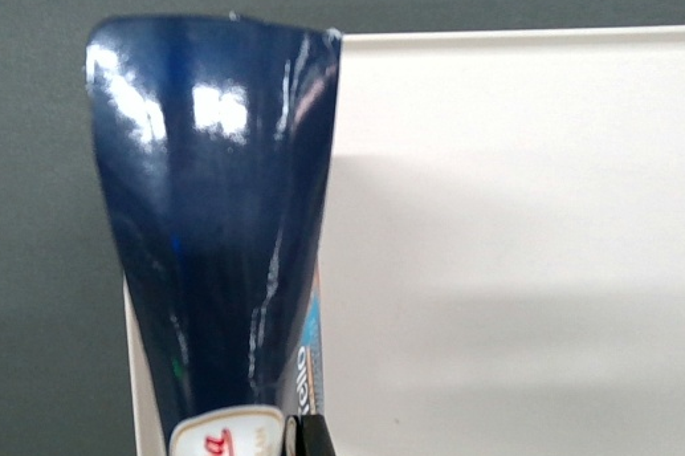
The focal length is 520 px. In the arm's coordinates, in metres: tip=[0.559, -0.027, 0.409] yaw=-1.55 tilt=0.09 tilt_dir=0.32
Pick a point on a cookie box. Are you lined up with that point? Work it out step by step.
Cookie box: pixel (213, 208)
Where the gripper would land: (278, 349)
Error right in the image: about -0.001 m
Error up in the image: about 0.069 m
Image right, in the arm's axes = (cos(yaw), sin(yaw)) = (cos(-1.55), sin(-1.55)) = (0.021, -1.000)
Image up, in the arm's axes = (-sin(yaw), cos(yaw)) = (1.000, 0.021)
Move = error right * image right + error up * image up = -0.001 * (0.021, -1.000) + 0.069 * (1.000, 0.021) = (0.069, 0.002) m
Goal = tip + move = (0.559, -0.027) + (0.069, 0.002) = (0.628, -0.025) m
Length of the move = sqrt(0.069^2 + 0.002^2) = 0.069 m
Lined up (within 0.02 m)? 0.069 >= 0.02, so no
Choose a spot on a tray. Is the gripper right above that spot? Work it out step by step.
Tray: pixel (506, 275)
Where the gripper would land: (278, 349)
Error right in the image: about 0.120 m
Error up in the image: about 0.039 m
Image right, in the arm's axes = (cos(yaw), sin(yaw)) = (cos(-1.55), sin(-1.55)) = (0.021, -1.000)
Image up, in the arm's axes = (-sin(yaw), cos(yaw)) = (1.000, 0.021)
Move = error right * image right + error up * image up = 0.120 * (0.021, -1.000) + 0.039 * (1.000, 0.021) = (0.042, -0.119) m
Goal = tip + move = (0.559, -0.027) + (0.042, -0.119) = (0.601, -0.146) m
Length of the move = sqrt(0.042^2 + (-0.119)^2) = 0.126 m
Lined up (within 0.02 m)? 0.126 >= 0.02, so no
